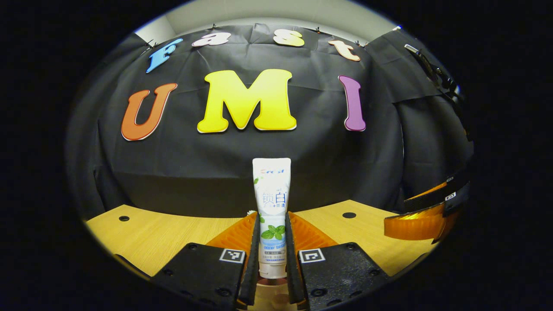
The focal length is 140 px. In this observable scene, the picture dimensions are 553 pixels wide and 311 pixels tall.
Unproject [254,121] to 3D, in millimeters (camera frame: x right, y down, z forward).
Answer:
(-71, -145, 446)

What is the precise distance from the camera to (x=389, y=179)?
1.852 feet

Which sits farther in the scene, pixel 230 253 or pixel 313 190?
pixel 313 190

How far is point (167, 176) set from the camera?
372 mm

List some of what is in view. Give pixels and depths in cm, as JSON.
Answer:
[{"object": "tube", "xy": [272, 207], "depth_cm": 12.5}]

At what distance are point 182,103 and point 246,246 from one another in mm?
538

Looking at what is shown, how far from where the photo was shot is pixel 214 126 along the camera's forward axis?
41.9cm

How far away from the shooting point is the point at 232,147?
0.437 meters

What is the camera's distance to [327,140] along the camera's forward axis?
501 mm

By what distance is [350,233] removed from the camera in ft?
0.986

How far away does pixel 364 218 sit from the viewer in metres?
0.376

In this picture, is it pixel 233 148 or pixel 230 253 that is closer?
pixel 230 253

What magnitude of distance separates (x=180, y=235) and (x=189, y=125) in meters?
0.400

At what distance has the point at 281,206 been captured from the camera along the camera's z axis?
12.7cm

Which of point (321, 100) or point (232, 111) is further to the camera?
point (321, 100)

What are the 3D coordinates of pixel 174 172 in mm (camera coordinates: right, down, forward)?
(-345, 51, 380)

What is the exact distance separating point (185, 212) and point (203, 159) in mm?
238

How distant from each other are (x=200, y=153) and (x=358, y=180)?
66.3 cm
